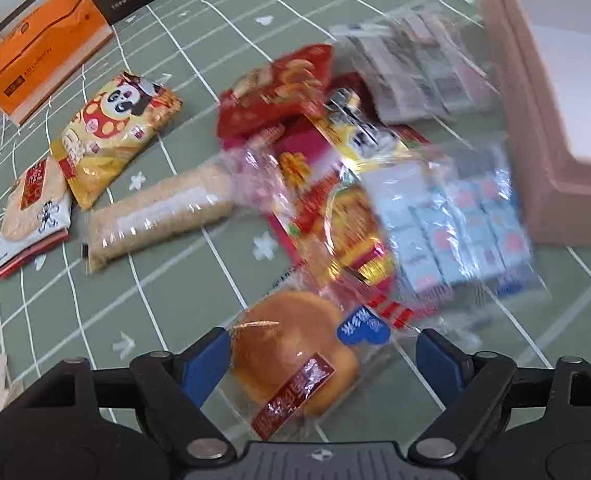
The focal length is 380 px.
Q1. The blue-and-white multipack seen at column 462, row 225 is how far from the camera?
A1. 16.9 centimetres

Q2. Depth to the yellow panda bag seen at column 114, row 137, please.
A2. 25.4 centimetres

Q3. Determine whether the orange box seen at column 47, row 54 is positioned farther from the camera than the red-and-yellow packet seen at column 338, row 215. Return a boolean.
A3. True

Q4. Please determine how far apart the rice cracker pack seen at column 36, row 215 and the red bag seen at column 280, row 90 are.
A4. 20.4 centimetres

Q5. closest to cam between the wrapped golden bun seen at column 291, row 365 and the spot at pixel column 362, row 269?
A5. The wrapped golden bun seen at column 291, row 365

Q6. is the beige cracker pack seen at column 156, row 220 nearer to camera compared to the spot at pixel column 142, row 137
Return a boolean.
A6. True

